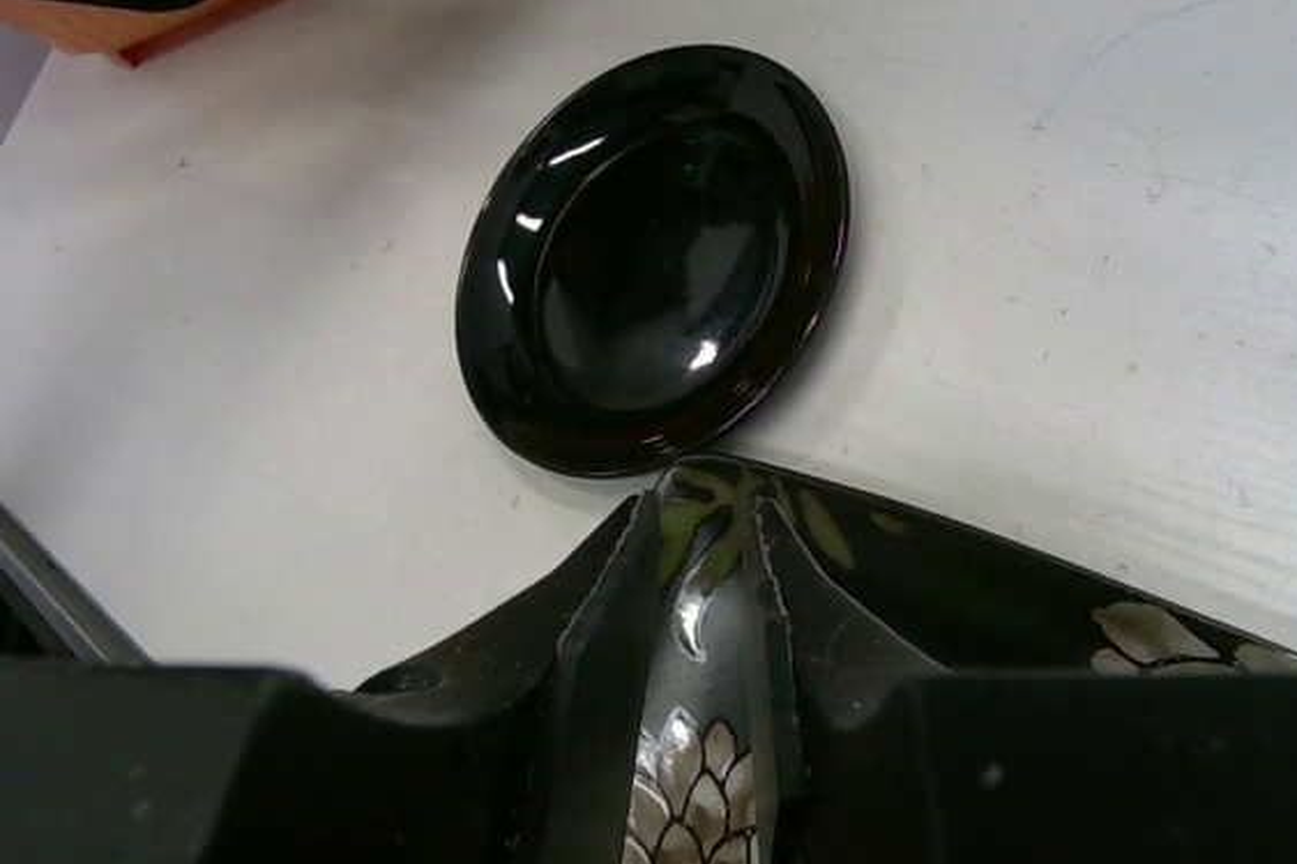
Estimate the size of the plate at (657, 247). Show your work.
Real size ~ 14.8 cm
Edge pixels: (498, 434), (805, 88)
Size in the image = sqrt((805 - 498)**2 + (434 - 88)**2) = 463 px
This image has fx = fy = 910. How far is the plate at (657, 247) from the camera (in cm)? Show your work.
Depth = focal length * real size / size in the image = 910 * 14.8 / 463 = 29.1 cm
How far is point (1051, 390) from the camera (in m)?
0.234
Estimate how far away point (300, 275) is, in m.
0.410
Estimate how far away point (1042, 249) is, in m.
0.245
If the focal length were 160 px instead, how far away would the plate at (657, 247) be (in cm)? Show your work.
Depth = focal length * real size / size in the image = 160 * 14.8 / 463 = 5.1 cm
